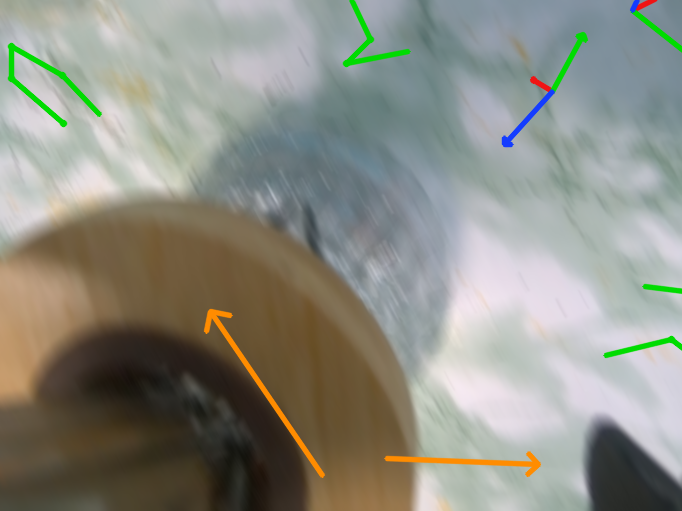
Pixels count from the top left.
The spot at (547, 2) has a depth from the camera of 14 cm.
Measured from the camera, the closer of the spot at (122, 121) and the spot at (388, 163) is the spot at (388, 163).
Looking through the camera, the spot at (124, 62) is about 19 cm away.
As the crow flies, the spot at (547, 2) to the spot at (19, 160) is 23 cm.
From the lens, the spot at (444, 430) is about 22 cm away.
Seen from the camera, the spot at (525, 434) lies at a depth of 21 cm.
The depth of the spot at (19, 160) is 22 cm.
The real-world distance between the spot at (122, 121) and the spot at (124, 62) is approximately 2 cm.
